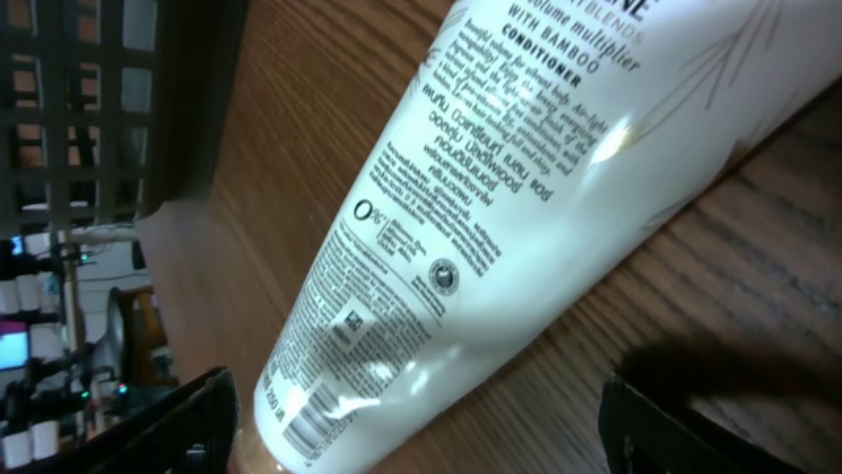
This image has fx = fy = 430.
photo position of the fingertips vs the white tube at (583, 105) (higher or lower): lower
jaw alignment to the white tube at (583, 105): 0.030 metres right, then 0.061 metres up
